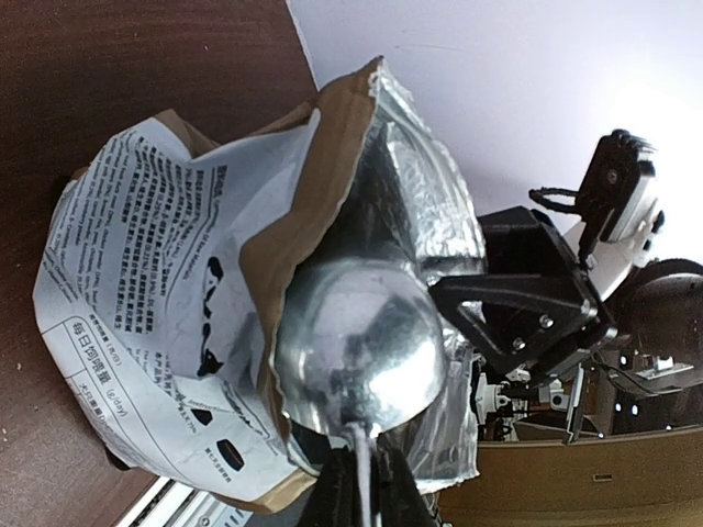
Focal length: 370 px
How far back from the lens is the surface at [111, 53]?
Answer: about 267 mm
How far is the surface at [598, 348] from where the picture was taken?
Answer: about 175 mm
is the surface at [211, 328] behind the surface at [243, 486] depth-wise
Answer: no
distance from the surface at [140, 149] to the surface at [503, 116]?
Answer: about 597 mm
